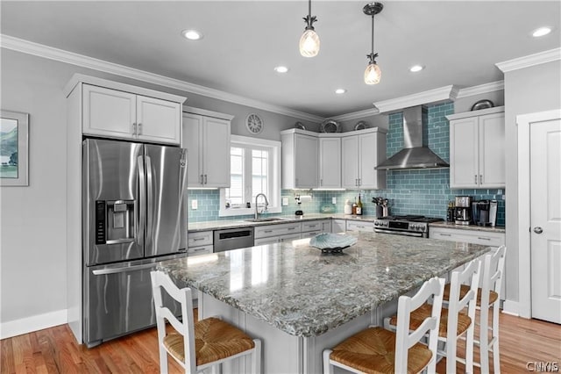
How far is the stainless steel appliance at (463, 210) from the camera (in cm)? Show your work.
Opposite edges: (463, 195), (463, 224)
True size: about 36.5 cm
Size in the image = 224 - 195 = 29 px
Focal length: about 330 px
Depth = focal length * true size / size in the image = 330 * 36.5 / 29 = 415.3 cm
